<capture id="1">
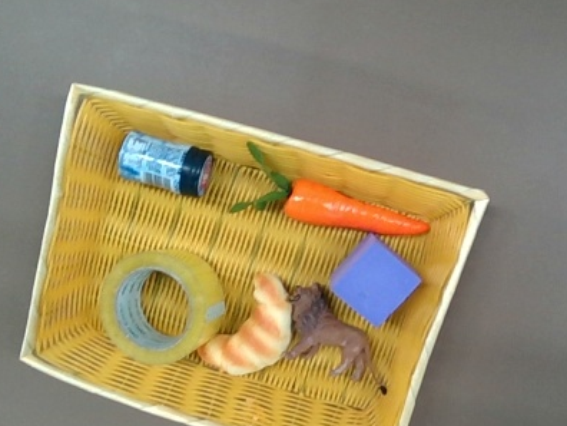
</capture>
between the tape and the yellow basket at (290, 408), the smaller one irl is the tape.
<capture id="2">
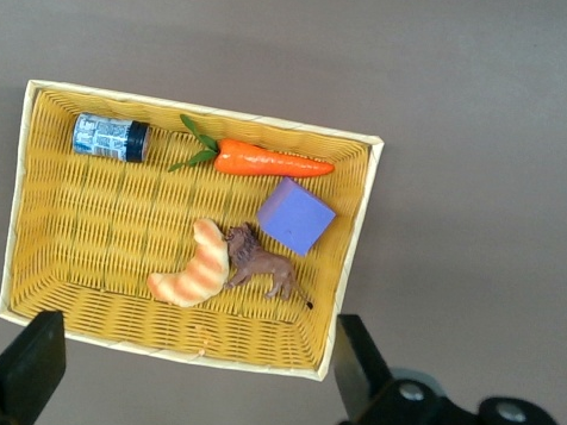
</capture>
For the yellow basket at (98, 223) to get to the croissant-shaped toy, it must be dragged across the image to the right.
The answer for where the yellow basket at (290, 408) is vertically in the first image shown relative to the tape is down.
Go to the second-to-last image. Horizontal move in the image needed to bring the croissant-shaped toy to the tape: left.
